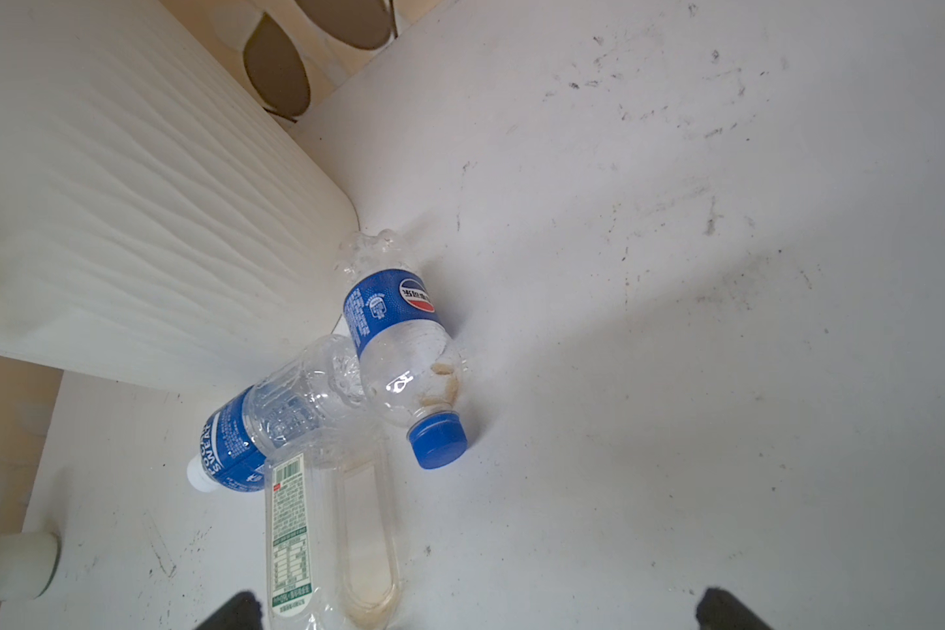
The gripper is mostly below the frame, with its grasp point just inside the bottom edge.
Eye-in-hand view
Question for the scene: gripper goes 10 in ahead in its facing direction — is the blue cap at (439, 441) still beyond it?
No.

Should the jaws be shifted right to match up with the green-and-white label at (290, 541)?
No.

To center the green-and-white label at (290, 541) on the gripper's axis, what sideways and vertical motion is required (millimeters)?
103 mm to the left / 98 mm down.

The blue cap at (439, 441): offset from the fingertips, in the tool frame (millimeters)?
22 mm to the left / 53 mm down / 137 mm forward.

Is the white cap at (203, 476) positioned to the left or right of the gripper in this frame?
Left.

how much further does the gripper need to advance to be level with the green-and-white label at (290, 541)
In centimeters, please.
Around 11.2 cm.

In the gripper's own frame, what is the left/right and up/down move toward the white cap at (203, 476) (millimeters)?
209 mm to the left / 127 mm down.

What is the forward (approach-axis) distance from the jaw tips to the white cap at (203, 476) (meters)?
Around 0.199 m.

